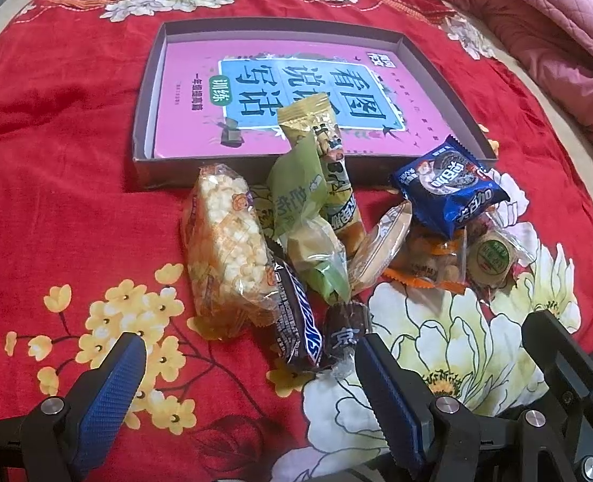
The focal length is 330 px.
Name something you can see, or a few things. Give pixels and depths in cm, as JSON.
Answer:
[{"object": "round biscuit pack", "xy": [496, 255], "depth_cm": 20.9}, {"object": "green packet", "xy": [298, 199], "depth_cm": 19.0}, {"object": "popcorn bar", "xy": [226, 250], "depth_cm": 15.5}, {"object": "yellow packet", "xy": [330, 151], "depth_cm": 18.7}, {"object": "red floral cloth", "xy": [9, 183], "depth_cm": 18.4}, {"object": "shallow grey box", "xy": [148, 119], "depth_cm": 23.1}]

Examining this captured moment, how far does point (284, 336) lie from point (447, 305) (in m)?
0.12

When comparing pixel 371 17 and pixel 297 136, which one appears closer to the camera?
pixel 297 136

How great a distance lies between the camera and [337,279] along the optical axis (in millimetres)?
184

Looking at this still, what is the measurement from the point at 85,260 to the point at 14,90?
237 mm

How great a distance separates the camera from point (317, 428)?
0.16 m

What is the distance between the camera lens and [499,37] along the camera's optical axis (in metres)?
0.59

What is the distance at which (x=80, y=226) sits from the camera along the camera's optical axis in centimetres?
18.1

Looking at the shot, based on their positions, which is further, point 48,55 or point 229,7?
point 229,7

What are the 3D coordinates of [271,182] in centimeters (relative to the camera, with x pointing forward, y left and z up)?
(21.7, 1.6, 3.9)

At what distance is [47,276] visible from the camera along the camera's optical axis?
16.1 cm

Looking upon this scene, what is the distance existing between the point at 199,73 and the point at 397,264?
25.3 centimetres

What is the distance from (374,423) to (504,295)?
0.479ft

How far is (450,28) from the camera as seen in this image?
0.47 meters

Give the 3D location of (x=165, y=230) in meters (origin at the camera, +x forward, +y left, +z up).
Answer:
(0.199, 0.083, 0.007)

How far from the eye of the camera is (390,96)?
31.9 cm

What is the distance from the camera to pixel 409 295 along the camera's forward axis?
21.2 cm

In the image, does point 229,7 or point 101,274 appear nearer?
point 101,274
